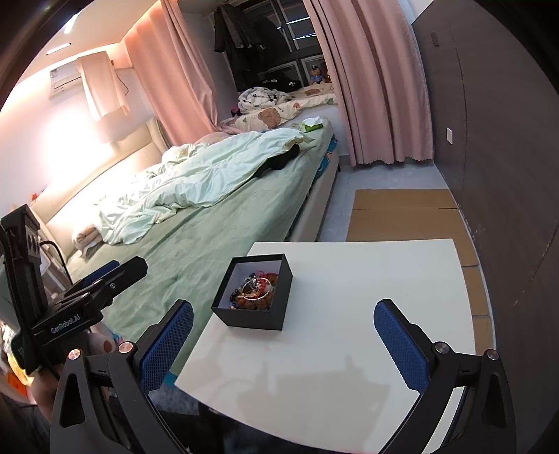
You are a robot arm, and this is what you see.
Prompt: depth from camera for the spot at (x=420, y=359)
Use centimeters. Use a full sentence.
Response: The spot at (x=420, y=359) sits 5.9 cm from the camera.

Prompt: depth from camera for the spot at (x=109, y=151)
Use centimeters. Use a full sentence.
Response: The spot at (x=109, y=151) sits 153.2 cm from the camera.

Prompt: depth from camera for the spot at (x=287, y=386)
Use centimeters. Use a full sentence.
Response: The spot at (x=287, y=386) sits 24.2 cm from the camera.

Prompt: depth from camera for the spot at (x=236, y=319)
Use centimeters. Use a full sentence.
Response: The spot at (x=236, y=319) sits 32.0 cm from the camera.

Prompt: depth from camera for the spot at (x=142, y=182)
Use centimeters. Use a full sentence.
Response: The spot at (x=142, y=182) sits 121.3 cm from the camera.

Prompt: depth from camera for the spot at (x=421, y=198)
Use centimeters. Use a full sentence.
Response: The spot at (x=421, y=198) sits 111.3 cm from the camera.

